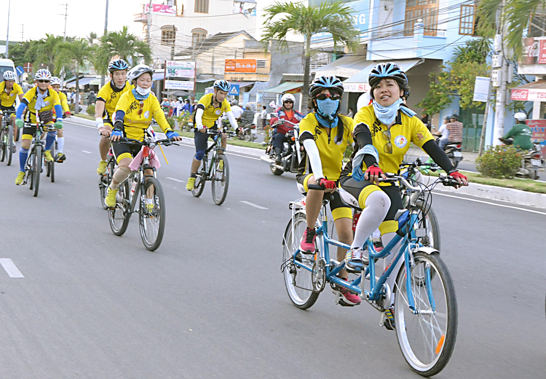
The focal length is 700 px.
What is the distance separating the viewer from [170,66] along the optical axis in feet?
148

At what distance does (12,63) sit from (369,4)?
17240 millimetres

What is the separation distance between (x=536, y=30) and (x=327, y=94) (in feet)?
83.4

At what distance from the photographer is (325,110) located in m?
5.15

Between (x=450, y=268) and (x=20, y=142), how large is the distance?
56.1 feet

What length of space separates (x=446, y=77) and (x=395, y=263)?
2761cm

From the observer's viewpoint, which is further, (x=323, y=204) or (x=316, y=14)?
(x=316, y=14)

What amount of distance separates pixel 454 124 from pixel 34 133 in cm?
1342

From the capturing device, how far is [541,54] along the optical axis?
25234 millimetres

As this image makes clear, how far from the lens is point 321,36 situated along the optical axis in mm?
37750

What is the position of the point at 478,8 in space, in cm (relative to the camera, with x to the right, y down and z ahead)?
(582, -512, 1992)

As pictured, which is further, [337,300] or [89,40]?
[89,40]

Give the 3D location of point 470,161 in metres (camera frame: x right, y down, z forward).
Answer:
(7.09, -1.01, 25.30)

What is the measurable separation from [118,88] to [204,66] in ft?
184

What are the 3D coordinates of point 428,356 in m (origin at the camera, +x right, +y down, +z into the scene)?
(0.90, 0.96, 4.04)

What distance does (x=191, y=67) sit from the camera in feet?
149

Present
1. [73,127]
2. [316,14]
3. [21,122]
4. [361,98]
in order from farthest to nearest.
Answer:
[73,127] > [316,14] > [21,122] > [361,98]

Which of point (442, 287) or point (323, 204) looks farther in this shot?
point (323, 204)

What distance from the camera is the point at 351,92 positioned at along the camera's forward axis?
36.9 meters

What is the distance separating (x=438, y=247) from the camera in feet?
23.0

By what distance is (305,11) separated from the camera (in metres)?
26.2

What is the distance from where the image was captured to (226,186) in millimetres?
11039

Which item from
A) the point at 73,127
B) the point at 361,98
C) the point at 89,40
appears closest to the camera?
the point at 361,98
